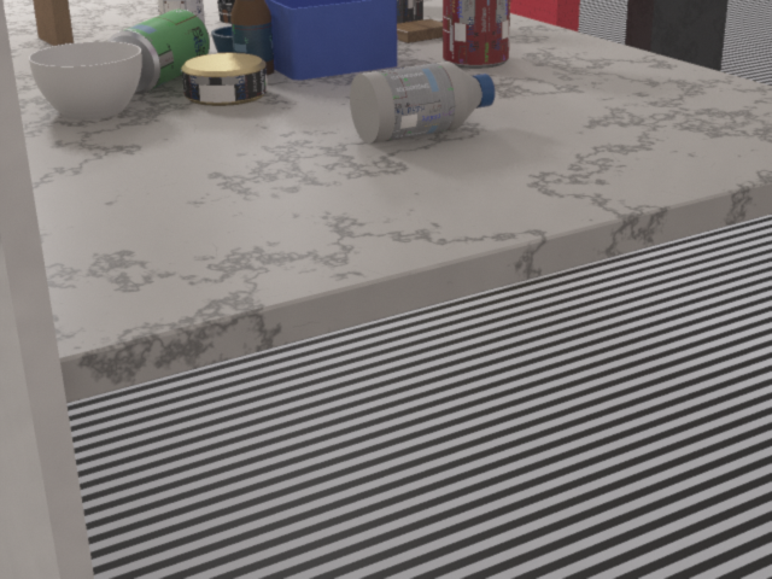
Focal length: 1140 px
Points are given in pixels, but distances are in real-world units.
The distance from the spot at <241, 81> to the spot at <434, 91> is 22.8cm.
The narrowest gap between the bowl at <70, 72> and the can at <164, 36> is 0.9cm.
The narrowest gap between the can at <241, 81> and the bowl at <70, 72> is 4.2cm.
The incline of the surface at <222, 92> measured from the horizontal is 90°.
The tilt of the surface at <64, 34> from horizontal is 90°.
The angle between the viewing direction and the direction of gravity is 65°.
